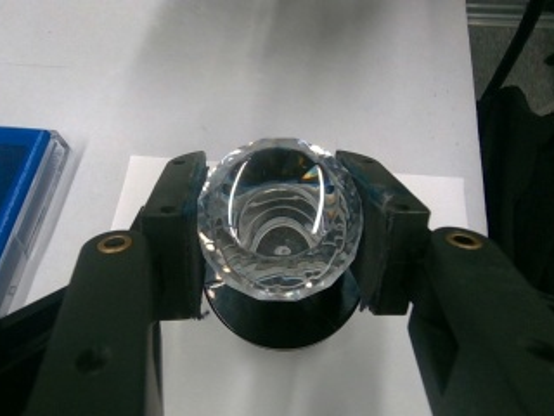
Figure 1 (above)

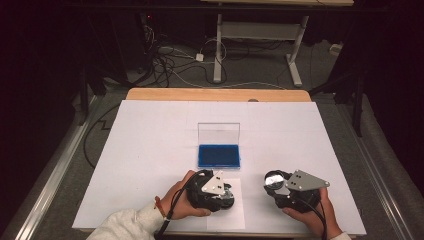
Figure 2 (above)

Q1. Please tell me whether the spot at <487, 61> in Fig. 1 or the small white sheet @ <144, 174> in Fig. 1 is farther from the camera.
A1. the spot at <487, 61> in Fig. 1

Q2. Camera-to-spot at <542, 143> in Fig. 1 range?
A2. 0.231 m

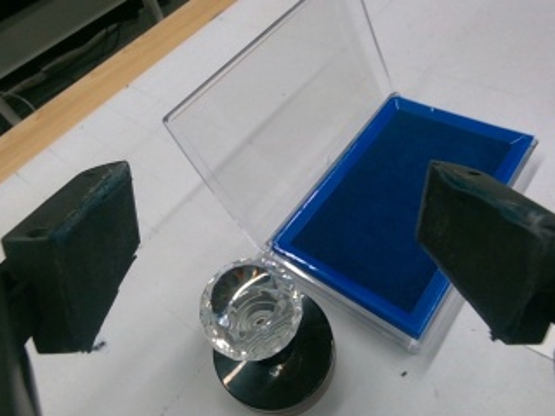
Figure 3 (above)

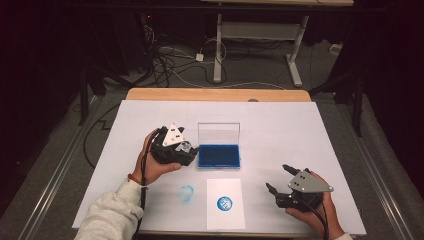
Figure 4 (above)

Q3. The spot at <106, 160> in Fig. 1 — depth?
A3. 0.172 m

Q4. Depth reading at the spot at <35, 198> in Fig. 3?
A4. 0.270 m

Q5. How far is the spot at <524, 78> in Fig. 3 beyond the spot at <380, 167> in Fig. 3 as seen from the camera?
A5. 0.043 m

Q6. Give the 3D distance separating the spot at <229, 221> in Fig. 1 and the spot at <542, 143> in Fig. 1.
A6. 0.230 m

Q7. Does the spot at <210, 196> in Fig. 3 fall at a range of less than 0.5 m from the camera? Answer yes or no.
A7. yes

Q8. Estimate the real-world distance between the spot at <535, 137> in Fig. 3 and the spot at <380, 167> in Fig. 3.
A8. 0.097 m

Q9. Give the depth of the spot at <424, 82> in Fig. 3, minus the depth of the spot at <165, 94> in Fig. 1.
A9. 0.086 m

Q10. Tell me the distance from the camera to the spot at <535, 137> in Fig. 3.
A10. 0.229 m

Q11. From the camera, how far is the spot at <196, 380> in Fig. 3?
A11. 0.178 m

